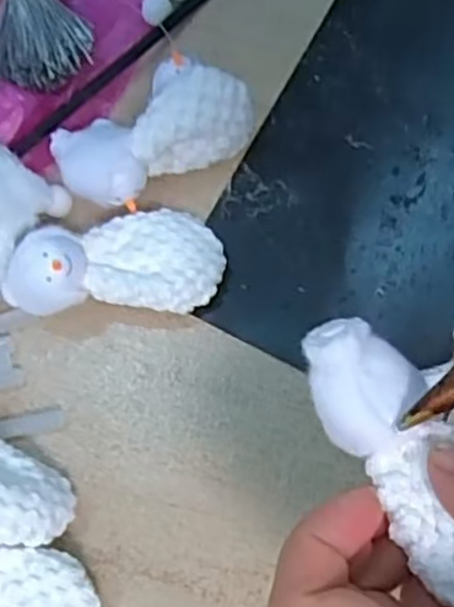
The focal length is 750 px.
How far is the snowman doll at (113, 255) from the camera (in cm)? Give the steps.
Edge pixels: (8, 264), (226, 262)
Real span ≈ 8.8 cm
Span in the image = √((226 - 8)² + (264 - 262)²) = 218 px
Depth = focal length × real span / span in the image = 750 × 8.8 / 218 = 30.3 cm
